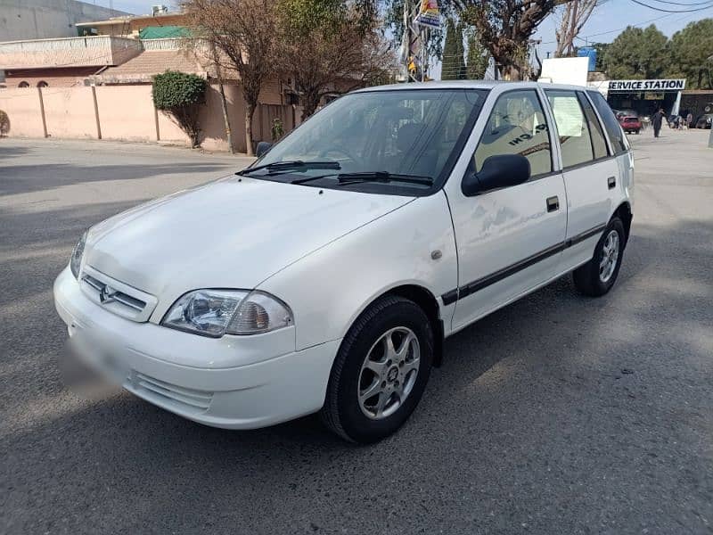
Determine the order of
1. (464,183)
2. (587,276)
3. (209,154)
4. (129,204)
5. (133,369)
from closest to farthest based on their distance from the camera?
1. (133,369)
2. (464,183)
3. (587,276)
4. (129,204)
5. (209,154)

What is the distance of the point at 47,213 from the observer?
28.1ft

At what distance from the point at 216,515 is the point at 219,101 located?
23345 millimetres

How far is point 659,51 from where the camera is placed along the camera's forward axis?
67.7 meters

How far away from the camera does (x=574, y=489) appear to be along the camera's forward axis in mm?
2561

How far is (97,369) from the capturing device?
107 inches

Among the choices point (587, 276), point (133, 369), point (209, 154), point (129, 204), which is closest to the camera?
point (133, 369)

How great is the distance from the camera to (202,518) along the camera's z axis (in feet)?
7.77

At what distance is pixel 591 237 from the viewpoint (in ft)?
14.9

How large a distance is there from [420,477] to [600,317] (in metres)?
2.69

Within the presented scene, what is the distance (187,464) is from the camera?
8.92 ft

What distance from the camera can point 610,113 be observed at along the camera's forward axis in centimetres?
517

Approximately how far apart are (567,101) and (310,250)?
9.71 feet

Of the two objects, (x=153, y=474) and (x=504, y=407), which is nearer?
(x=153, y=474)

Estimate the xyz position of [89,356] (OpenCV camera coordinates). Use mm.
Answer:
(-1293, 429, 2750)

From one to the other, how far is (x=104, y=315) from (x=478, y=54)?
72.2 ft

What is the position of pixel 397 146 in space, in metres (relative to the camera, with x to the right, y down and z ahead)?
(0.25, -0.73, 3.44)

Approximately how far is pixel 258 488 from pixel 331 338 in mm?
782

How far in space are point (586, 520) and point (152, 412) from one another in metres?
2.24

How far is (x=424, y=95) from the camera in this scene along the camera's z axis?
3.72 meters

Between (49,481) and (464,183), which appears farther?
(464,183)

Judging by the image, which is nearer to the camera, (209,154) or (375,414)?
(375,414)

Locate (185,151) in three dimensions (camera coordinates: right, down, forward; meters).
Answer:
(-6.95, -4.74, 23.14)
